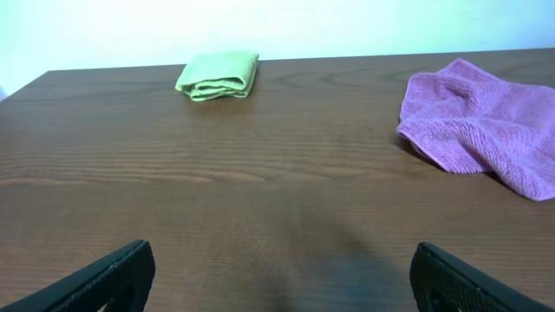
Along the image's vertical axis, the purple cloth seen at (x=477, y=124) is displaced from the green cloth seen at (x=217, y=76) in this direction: down.
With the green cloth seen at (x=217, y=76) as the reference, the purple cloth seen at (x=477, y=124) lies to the right in the picture.
